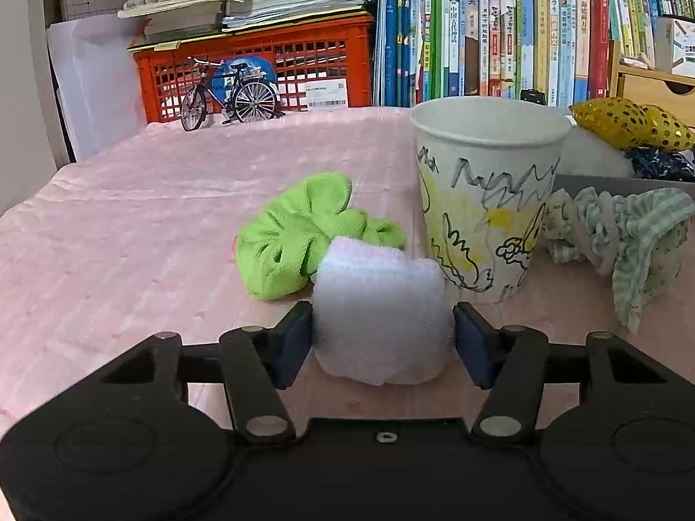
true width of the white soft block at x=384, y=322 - 5 cm
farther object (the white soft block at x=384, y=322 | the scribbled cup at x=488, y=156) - the scribbled cup
